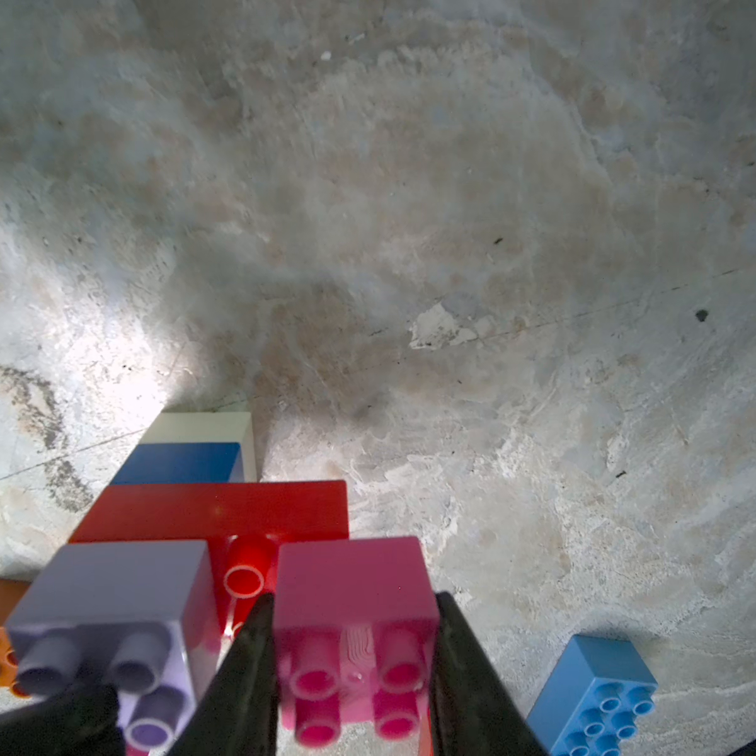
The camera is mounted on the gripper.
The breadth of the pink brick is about three centimetres.
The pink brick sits eight centimetres from the camera.
